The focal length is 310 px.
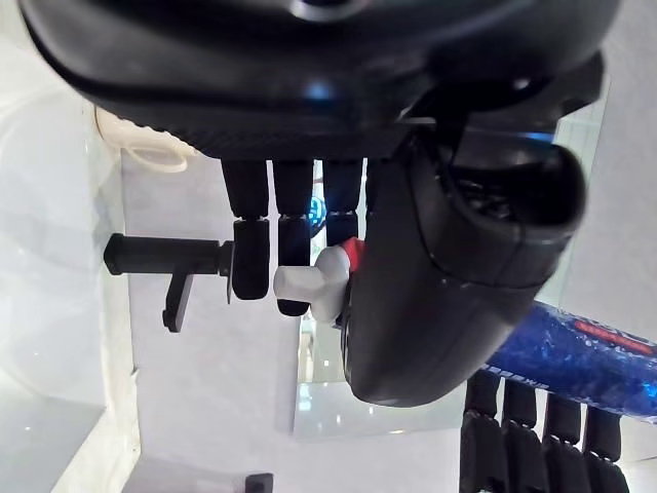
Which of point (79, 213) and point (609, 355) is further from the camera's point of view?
point (79, 213)

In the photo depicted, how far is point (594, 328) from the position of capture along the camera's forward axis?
0.13 meters

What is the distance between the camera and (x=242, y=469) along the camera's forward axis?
0.66 meters

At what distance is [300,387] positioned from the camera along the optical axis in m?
0.64

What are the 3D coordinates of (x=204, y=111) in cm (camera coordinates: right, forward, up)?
(-2.3, 5.3, 2.5)

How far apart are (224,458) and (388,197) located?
2.525 ft

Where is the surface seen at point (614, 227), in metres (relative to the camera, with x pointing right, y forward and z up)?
(0.580, 0.662, 0.066)

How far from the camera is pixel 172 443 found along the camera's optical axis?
614mm

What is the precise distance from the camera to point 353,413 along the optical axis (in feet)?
2.24

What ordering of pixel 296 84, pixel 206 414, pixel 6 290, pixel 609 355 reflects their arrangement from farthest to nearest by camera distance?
pixel 206 414
pixel 6 290
pixel 609 355
pixel 296 84

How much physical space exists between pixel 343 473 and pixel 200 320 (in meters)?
0.49

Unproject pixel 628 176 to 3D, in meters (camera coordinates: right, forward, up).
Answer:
(0.593, 0.641, 0.171)

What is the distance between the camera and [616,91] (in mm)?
593

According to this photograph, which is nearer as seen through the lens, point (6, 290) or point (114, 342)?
point (6, 290)

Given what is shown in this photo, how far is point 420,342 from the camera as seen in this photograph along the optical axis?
0.06 meters

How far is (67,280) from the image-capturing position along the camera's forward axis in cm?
40.1

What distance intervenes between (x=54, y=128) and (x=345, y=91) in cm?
47.2

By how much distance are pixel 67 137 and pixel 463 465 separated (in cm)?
49.8

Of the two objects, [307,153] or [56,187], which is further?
[56,187]

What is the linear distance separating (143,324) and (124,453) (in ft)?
0.68

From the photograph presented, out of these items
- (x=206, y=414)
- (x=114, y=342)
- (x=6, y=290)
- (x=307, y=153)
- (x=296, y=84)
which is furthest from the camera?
(x=206, y=414)

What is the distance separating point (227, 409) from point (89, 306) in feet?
1.08

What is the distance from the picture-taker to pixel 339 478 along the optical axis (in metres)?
0.72
